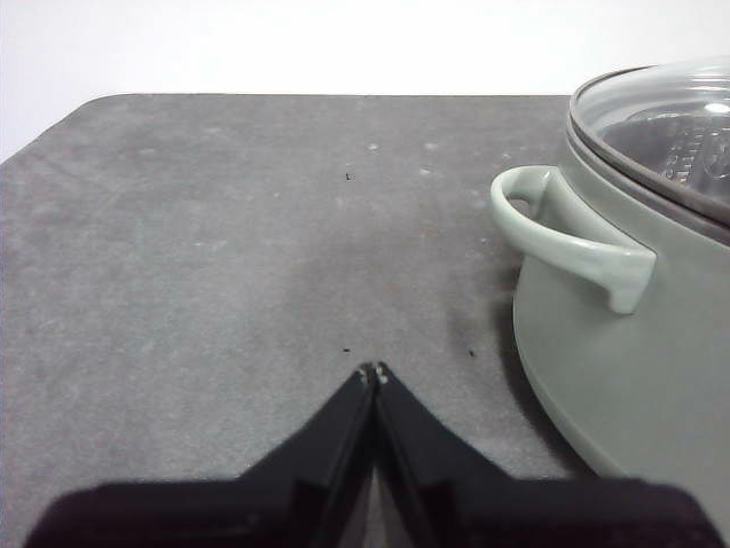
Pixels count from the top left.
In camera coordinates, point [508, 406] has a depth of 272 mm.
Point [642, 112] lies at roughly 278 mm from the camera.
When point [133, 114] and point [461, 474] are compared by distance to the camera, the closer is point [461, 474].
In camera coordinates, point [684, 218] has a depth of 158 mm.
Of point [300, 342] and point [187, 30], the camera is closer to point [300, 342].
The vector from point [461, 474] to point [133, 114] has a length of 701 mm.
